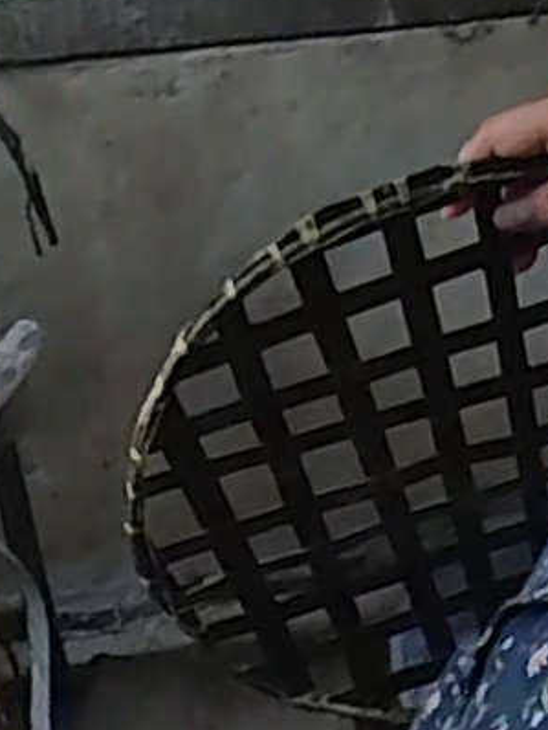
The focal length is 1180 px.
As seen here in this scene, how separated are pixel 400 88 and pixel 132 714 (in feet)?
2.56

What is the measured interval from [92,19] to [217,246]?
0.26 metres

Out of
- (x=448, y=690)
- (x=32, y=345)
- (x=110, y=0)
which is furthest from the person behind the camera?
(x=110, y=0)

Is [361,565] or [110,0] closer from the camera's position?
[361,565]

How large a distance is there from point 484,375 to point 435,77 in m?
0.56

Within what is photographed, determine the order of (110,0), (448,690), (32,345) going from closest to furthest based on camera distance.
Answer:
(448,690) → (32,345) → (110,0)

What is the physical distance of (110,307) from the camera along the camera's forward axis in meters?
1.14

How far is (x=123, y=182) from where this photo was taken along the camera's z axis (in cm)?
105.3

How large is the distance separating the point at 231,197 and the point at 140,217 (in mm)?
85

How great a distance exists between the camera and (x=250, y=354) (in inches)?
20.63

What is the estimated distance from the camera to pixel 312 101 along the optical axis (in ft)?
3.40

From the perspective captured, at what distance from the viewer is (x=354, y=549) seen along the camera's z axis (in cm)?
60.4

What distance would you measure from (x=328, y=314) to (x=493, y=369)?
0.09 m

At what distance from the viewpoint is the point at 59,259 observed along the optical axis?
3.575ft

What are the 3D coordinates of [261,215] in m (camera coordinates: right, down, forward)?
(-0.011, -0.140, 1.119)

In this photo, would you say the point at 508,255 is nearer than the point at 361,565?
Yes

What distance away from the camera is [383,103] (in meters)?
1.05

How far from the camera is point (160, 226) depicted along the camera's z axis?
109.8 cm

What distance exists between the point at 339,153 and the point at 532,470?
0.56 meters

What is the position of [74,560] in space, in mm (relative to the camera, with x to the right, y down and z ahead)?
(-240, 236, 1430)

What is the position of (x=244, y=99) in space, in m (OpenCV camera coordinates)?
(-0.024, -0.225, 1.021)

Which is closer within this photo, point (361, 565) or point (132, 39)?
point (361, 565)

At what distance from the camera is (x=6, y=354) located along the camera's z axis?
2.332 ft
